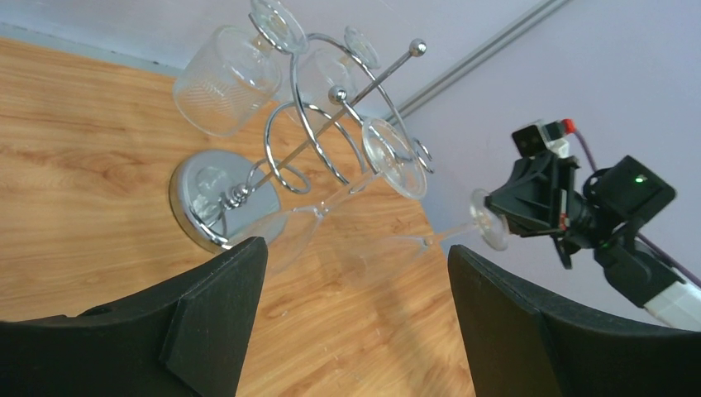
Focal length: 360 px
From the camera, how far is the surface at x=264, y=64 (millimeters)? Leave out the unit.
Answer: 292
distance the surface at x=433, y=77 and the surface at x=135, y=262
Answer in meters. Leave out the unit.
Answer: 0.776
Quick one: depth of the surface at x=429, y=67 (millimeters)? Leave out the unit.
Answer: 843
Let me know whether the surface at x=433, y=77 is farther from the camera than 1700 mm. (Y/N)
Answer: N
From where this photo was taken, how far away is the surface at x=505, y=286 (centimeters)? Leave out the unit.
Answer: 9.5
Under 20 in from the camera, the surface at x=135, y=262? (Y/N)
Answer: Y
